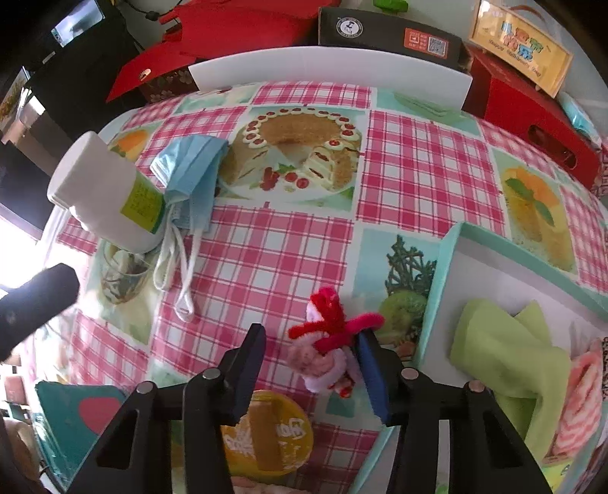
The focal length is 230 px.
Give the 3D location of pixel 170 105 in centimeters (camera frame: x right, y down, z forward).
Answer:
(-19.3, -22.7, 22.5)

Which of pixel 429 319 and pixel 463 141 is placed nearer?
pixel 429 319

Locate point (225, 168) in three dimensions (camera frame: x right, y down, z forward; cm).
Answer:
(-6.9, -8.3, 17.3)

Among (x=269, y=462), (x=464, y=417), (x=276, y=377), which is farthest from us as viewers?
(x=276, y=377)

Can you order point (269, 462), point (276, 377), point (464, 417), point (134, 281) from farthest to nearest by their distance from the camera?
point (134, 281) > point (276, 377) > point (269, 462) > point (464, 417)

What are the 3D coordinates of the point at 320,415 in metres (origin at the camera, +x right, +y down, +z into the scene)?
(0.007, 0.083, 0.112)

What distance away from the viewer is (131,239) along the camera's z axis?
135 millimetres

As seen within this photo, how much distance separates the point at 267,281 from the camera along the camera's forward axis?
0.461 feet

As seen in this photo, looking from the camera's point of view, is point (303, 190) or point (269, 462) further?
point (303, 190)

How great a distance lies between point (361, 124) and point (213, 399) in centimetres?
21.5

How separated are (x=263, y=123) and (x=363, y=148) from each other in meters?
0.096

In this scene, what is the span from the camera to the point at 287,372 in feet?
0.401

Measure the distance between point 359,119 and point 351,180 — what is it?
0.074 metres

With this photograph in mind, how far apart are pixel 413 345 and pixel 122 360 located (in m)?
0.213

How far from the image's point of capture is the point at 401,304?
0.128 meters

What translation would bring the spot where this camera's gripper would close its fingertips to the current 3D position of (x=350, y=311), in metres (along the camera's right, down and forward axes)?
(0.023, -0.012, 0.001)

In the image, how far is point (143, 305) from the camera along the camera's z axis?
0.479 feet

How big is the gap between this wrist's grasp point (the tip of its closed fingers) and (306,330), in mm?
20

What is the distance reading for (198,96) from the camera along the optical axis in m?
0.219

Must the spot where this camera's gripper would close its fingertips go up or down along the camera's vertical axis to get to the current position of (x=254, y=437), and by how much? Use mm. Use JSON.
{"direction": "down", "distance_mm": 50}

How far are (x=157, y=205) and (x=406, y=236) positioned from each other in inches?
6.95

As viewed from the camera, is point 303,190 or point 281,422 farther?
point 303,190

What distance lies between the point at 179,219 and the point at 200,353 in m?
0.105

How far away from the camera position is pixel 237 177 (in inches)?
6.63

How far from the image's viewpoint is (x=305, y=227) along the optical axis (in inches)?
5.87

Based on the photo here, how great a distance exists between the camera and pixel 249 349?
9.4 cm

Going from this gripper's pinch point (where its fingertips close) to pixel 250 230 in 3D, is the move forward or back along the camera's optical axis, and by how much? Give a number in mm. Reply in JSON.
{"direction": "forward", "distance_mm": 24}
